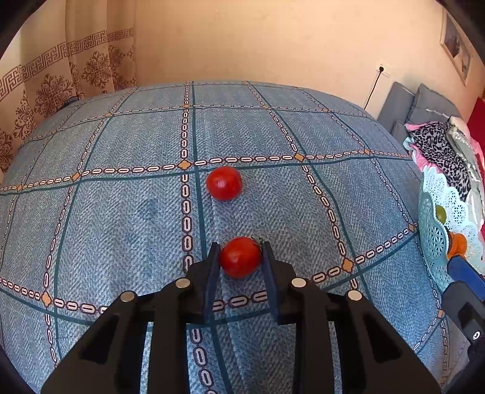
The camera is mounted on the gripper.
Operator: I want to know how far the blue checked cloth at x=108, y=208 is from the red tomato at x=224, y=182. Measure in cm.
Robot: 10.3
Operator: Looking at this photo, what's the depth of the red tomato at x=224, y=182? Measure in cm.
Robot: 14.3
Operator: Give me the width of the red tomato at x=224, y=182, please. Measure in cm.
Robot: 2.8
